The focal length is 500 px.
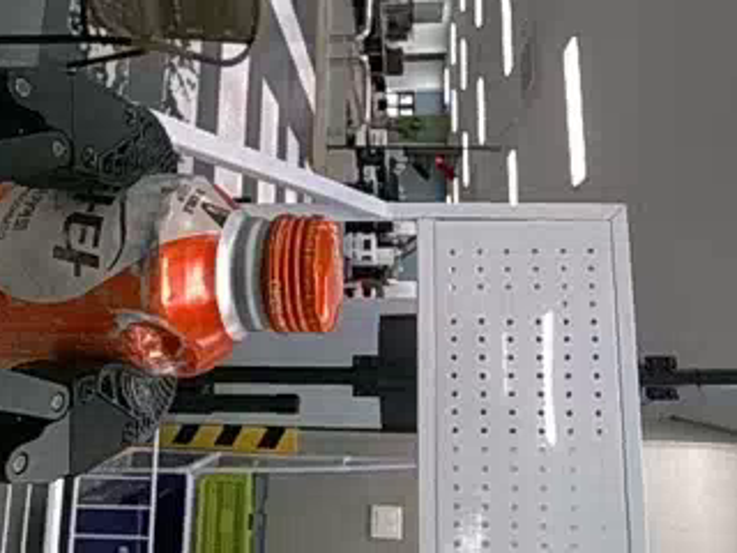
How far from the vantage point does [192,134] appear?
0.303m

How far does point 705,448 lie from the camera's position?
6.474ft

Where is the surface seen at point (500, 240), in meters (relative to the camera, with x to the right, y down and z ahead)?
(0.121, -0.033, 0.461)

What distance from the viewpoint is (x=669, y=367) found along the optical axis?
129.4 cm

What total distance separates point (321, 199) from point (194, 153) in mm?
124

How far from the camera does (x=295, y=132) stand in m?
5.541

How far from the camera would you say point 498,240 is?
0.461m

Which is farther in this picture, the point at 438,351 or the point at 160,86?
the point at 160,86

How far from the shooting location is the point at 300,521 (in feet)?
6.562

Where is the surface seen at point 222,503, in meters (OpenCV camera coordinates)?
(-0.507, 0.786, 1.706)

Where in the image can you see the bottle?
[185, 282]

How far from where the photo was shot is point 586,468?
43.3cm

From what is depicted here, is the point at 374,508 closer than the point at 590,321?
No

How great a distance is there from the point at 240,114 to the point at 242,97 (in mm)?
146

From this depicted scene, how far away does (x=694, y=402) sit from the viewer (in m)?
2.366

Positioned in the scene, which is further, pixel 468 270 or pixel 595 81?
pixel 595 81

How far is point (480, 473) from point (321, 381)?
3.118ft

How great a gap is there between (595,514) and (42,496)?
0.498 metres
